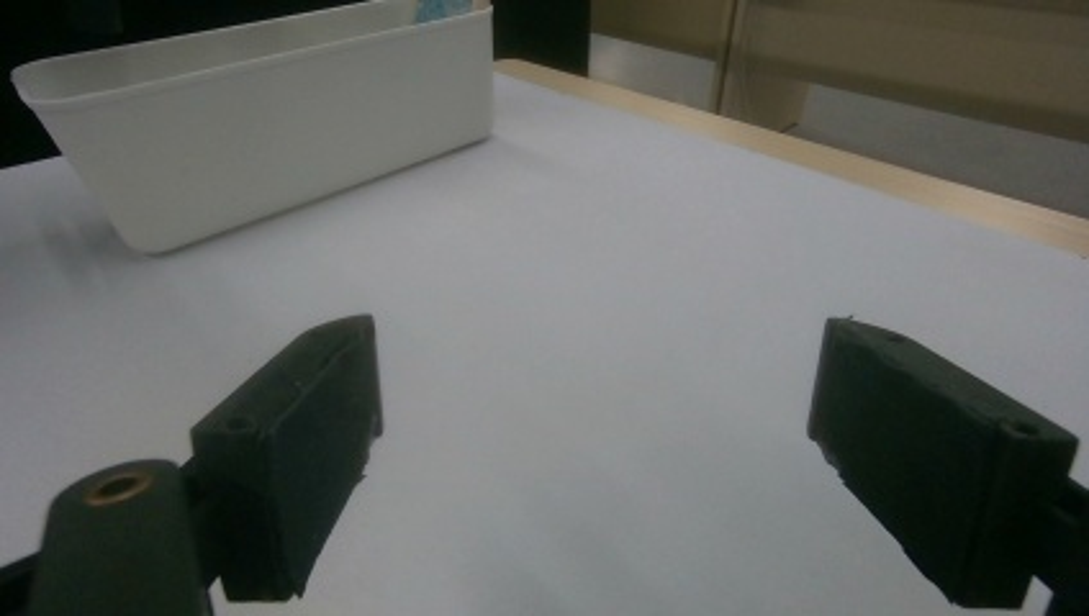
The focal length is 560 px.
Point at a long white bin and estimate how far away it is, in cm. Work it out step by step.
Pixel: (217, 124)
Edges: (70, 161), (492, 86)
Size in pixels = √((492 - 70)² + (161 - 86)²) = 429 px
True size ≈ 26.1 cm
Depth = focal length × true size / size in pixels = 560 × 26.1 / 429 = 34.1 cm
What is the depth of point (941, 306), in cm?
27.2
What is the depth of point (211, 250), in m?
0.337
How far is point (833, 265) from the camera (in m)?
0.302
